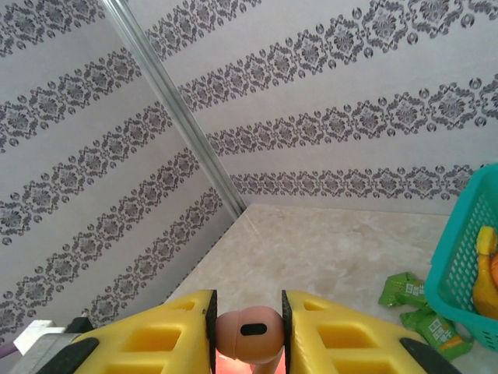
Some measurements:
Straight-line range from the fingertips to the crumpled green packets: 42.8cm.
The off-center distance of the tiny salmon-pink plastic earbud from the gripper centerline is 0.1cm left.
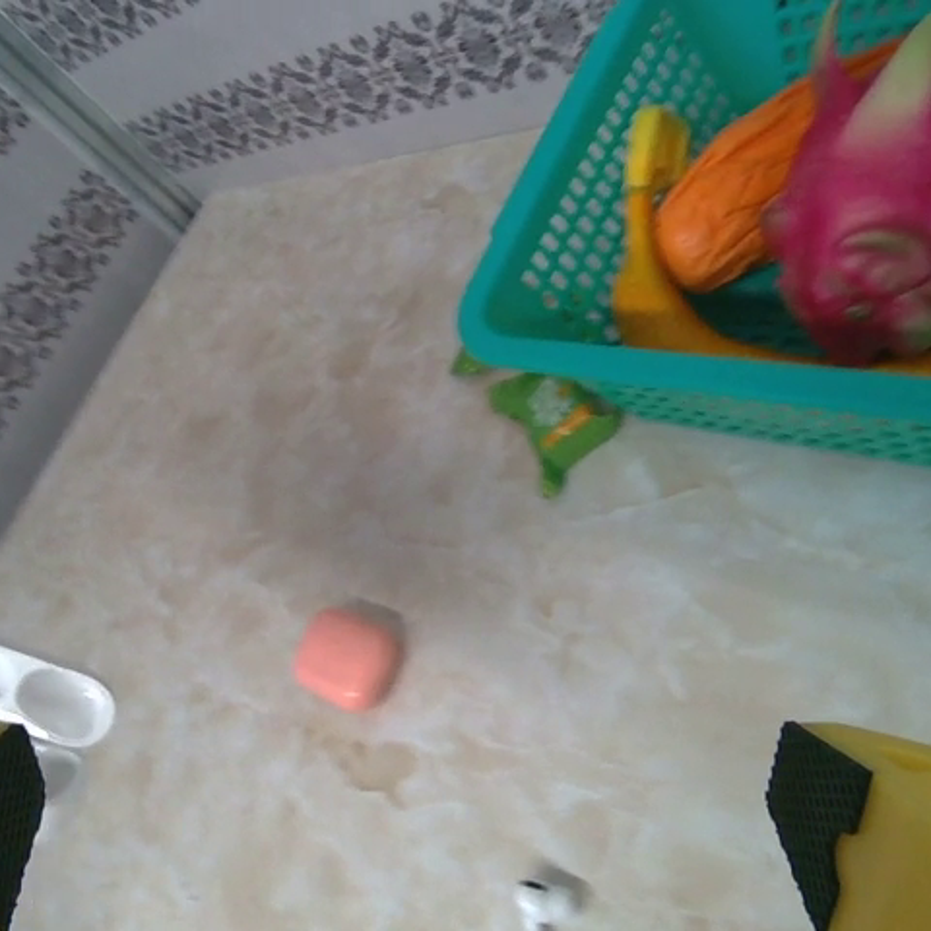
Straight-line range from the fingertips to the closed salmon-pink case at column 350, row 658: 29.3cm.
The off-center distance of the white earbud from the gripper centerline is 5.6cm right.
